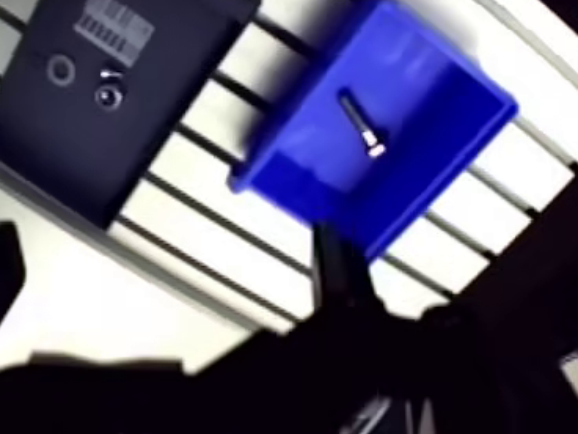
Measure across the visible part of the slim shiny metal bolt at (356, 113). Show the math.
Real size ~ 4.9 cm
Edge pixels: (343, 91), (379, 154)
Apparent size = sqrt((379 - 343)**2 + (154 - 91)**2) = 73 px
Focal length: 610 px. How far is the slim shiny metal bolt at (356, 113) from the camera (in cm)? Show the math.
Depth = focal length * real size / apparent size = 610 * 4.9 / 73 = 40.9 cm
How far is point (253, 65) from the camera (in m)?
0.41
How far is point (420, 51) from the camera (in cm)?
38.9
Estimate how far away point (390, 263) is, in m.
0.48
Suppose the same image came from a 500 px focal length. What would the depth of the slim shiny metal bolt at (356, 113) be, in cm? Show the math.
Depth = focal length * real size / apparent size = 500 * 4.9 / 73 = 33.6 cm
